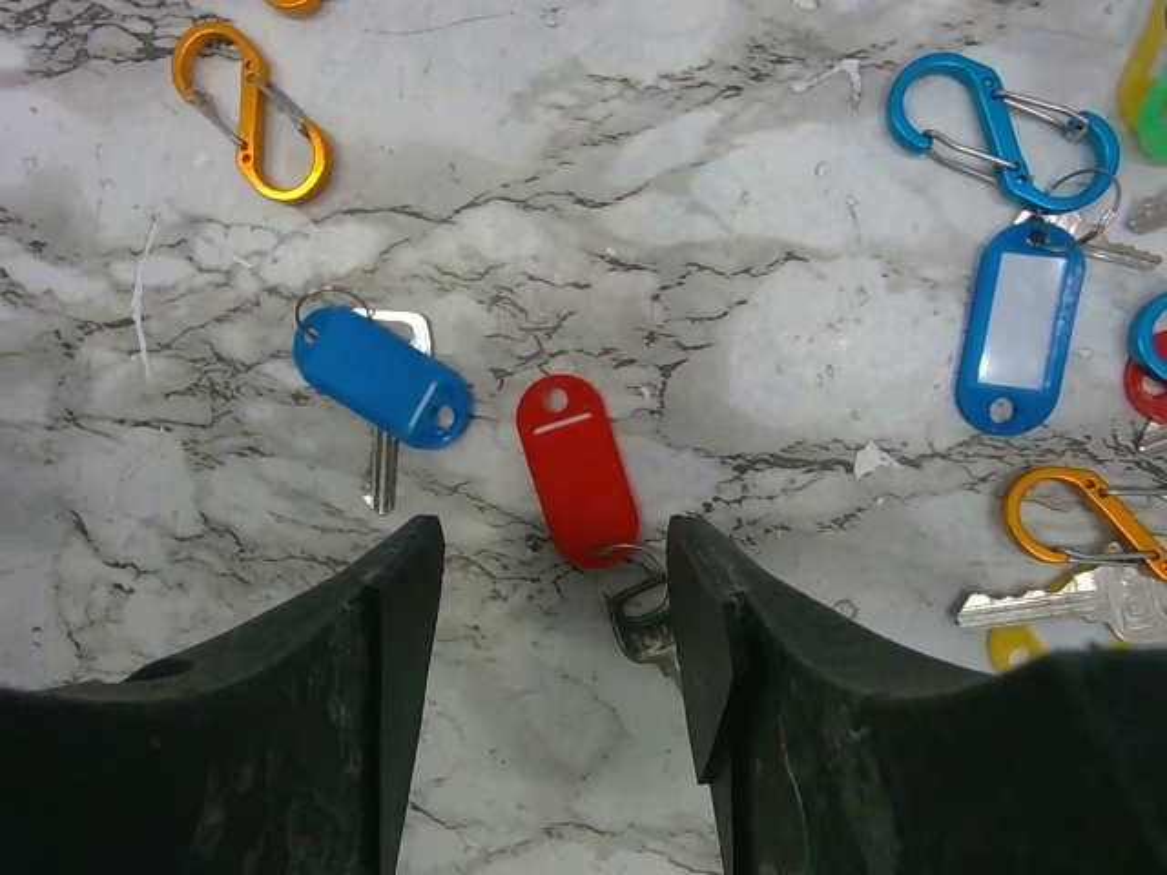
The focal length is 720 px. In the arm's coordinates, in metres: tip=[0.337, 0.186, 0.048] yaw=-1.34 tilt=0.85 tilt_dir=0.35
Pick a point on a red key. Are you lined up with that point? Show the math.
Red key: pixel (577, 471)
Where the gripper would land if lowered vertically: (572, 511)
Offset right in the picture ≈ 0.001 m
Offset up in the picture ≈ 0.010 m
Picture right, in the arm's axes = (cos(yaw), sin(yaw)) = (cos(-1.34), sin(-1.34)) = (0.229, -0.973)
Picture up, in the arm's axes = (-sin(yaw), cos(yaw)) = (0.973, 0.229)
Move = offset right * picture right + offset up * picture up = 0.001 * (0.229, -0.973) + 0.010 * (0.973, 0.229) = (0.010, 0.001) m
New position = tip + move = (0.337, 0.186) + (0.010, 0.001) = (0.347, 0.187) m
Distance to move = sqrt(0.010^2 + 0.001^2) = 0.010 m
Lined up (within 0.02 m)? 0.010 < 0.02, so yes
